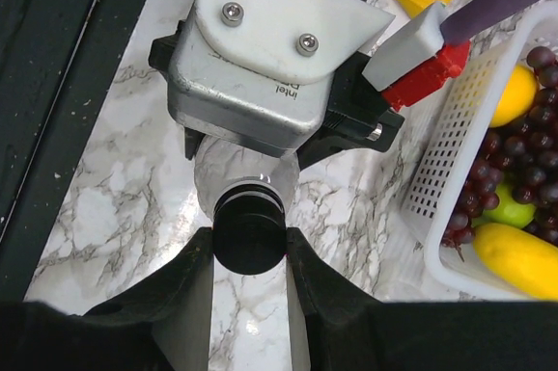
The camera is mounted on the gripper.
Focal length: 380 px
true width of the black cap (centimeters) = 2.6
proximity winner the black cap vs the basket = black cap
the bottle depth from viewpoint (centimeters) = 15.7
